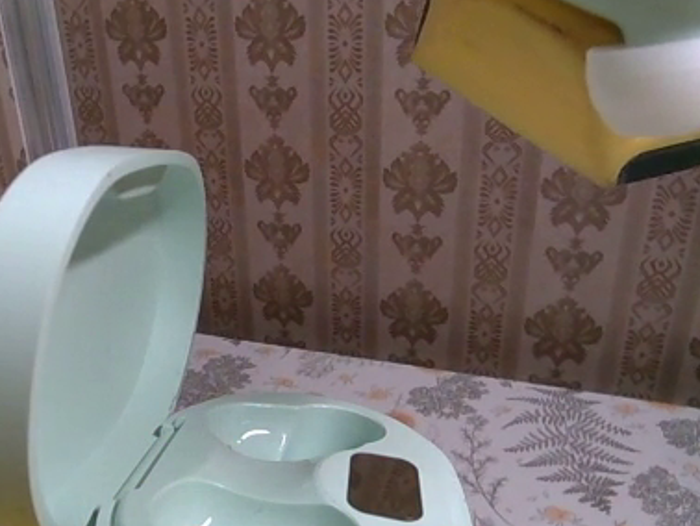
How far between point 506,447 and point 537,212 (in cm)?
21.3

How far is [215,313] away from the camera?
807 mm

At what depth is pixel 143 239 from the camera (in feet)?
0.315

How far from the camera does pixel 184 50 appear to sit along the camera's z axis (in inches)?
27.44

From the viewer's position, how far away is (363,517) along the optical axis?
7.5cm

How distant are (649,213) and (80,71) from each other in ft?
1.841

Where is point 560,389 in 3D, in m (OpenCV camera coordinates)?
(0.182, 0.112, 0.646)

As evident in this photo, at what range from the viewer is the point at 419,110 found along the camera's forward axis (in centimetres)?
65.8

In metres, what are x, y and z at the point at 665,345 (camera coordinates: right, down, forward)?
(0.282, 0.075, 0.677)

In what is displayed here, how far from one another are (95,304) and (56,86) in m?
0.732

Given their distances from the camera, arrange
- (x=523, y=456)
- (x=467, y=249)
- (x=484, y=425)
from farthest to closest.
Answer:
(x=467, y=249) > (x=484, y=425) > (x=523, y=456)

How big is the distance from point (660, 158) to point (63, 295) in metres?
0.079

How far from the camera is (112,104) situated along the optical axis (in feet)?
2.430

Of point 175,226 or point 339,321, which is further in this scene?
point 339,321

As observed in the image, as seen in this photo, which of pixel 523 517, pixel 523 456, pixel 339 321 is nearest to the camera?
pixel 523 517

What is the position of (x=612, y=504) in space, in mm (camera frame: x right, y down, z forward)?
(182, 169, 514)

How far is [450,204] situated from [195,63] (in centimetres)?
27.9

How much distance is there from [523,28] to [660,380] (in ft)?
2.246

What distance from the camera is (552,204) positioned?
65.7 centimetres

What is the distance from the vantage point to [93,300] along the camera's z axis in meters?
0.085

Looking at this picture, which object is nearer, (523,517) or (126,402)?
(126,402)

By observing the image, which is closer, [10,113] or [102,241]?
[102,241]

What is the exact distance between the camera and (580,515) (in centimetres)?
50.3
